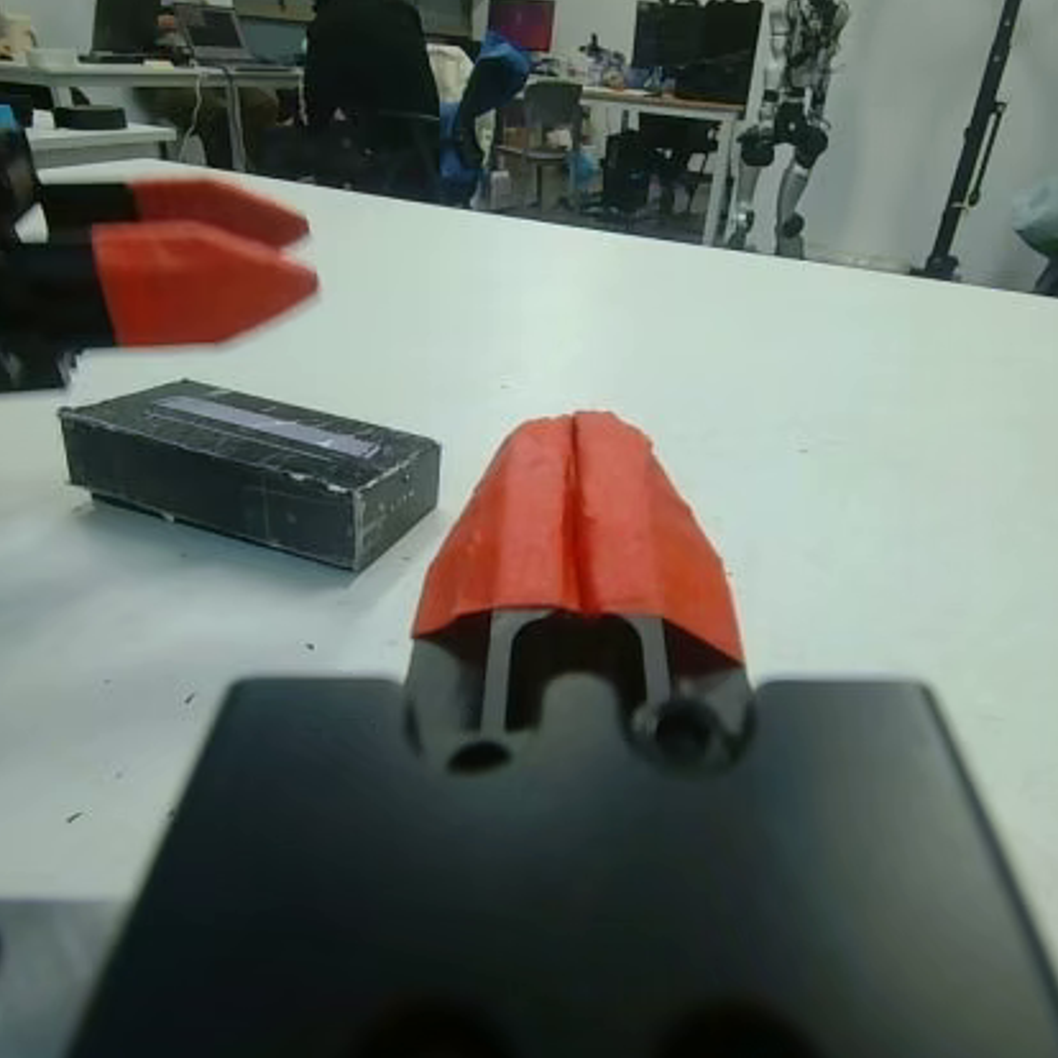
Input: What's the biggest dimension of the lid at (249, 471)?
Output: 12.1 cm.
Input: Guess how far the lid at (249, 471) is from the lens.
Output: 23.2 cm.
